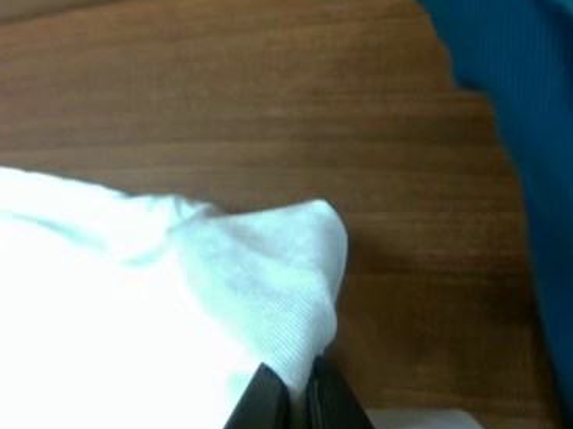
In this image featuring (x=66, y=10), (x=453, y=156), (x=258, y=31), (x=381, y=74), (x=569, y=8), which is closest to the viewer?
(x=569, y=8)

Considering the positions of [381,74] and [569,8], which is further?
[381,74]

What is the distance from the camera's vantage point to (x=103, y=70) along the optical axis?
293 mm

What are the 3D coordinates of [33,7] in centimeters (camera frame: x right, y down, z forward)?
(-16.0, -13.2, 32.1)

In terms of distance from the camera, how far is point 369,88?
235mm

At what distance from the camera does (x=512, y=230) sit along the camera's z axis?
197 millimetres

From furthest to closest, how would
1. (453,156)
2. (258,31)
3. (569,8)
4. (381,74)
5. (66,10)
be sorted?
(66,10) → (258,31) → (381,74) → (453,156) → (569,8)

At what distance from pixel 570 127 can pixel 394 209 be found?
0.406ft

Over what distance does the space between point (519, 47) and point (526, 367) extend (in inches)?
5.10

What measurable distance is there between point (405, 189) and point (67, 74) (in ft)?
0.700

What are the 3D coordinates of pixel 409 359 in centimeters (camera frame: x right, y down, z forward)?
(4.8, 5.6, 19.7)

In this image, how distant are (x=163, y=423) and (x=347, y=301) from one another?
95 mm

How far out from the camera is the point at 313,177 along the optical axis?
0.761 feet

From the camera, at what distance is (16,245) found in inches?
10.89

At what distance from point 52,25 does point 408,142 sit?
0.790 feet

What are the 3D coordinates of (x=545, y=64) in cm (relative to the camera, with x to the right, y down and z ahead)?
(5.0, -2.9, 9.4)

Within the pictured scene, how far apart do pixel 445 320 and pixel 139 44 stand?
8.77 inches

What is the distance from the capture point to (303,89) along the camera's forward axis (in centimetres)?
24.7

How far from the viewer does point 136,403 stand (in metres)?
0.228

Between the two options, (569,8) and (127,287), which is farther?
(127,287)

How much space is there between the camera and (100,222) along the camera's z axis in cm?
26.2

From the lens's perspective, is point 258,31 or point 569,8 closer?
point 569,8

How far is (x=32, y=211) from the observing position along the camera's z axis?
11.01 inches
